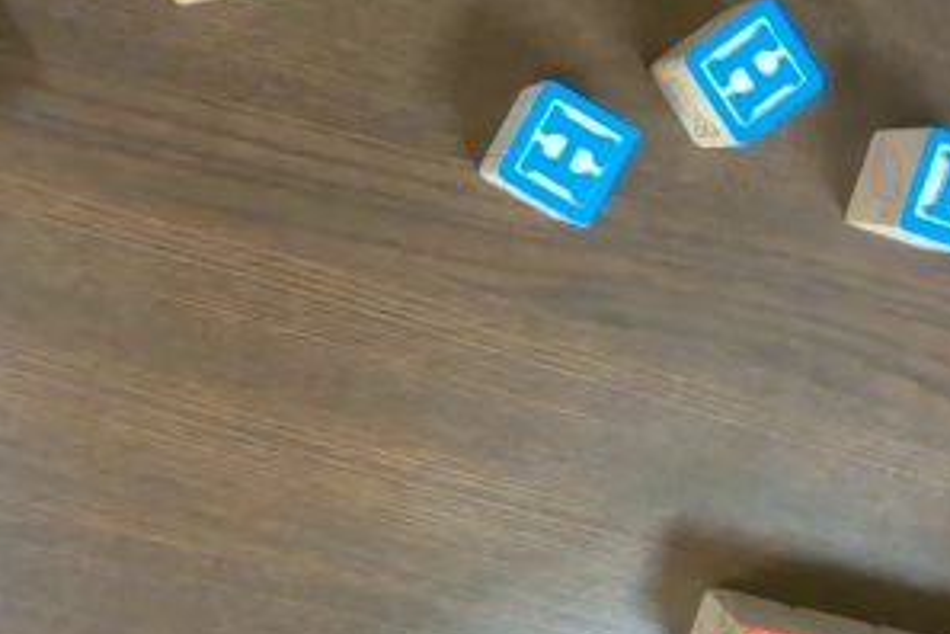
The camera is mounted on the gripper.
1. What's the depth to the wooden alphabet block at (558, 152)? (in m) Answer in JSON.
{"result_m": 0.280}
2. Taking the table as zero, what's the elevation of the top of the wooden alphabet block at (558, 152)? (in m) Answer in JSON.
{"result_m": 0.030}
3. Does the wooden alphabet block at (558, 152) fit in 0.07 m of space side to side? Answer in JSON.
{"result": true}
